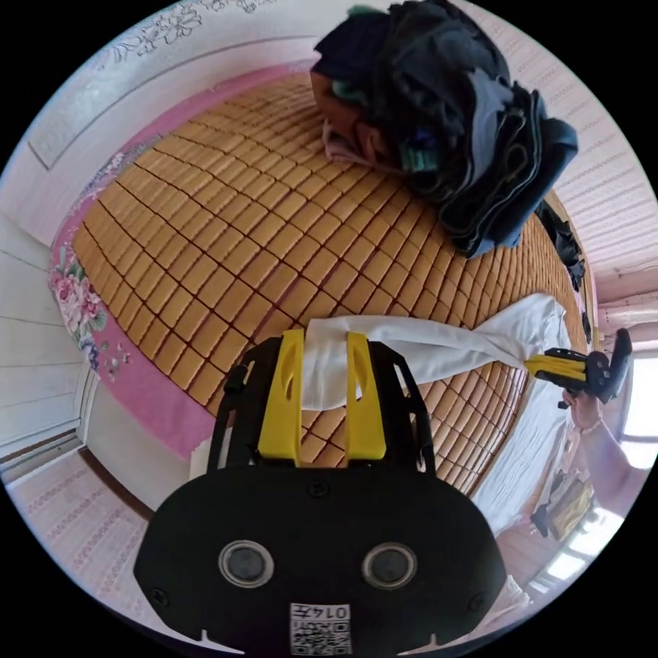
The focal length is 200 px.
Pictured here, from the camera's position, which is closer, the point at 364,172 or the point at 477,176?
the point at 477,176

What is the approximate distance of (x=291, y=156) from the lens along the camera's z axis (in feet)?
0.779

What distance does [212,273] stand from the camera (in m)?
0.202

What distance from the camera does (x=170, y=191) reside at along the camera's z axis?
19.4 centimetres

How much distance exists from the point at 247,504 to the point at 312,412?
181 mm

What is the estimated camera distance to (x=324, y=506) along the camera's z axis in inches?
1.61

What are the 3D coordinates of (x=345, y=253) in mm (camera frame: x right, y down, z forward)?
(20, -94, 239)

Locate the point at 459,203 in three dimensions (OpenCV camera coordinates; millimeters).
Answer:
(195, -186, 229)

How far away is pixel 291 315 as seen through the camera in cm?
21.8

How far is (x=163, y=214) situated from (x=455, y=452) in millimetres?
565

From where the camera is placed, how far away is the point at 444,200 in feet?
0.783

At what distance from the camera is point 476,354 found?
0.866ft

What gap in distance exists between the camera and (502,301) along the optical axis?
305mm

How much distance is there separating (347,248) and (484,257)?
0.278 meters

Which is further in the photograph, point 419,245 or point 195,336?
point 419,245

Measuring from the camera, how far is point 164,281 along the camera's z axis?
188 mm

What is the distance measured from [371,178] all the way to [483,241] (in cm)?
20.0

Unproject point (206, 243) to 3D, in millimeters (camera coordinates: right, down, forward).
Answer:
(-147, -103, 203)

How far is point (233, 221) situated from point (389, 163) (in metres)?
0.239

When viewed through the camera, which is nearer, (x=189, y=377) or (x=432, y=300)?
(x=189, y=377)
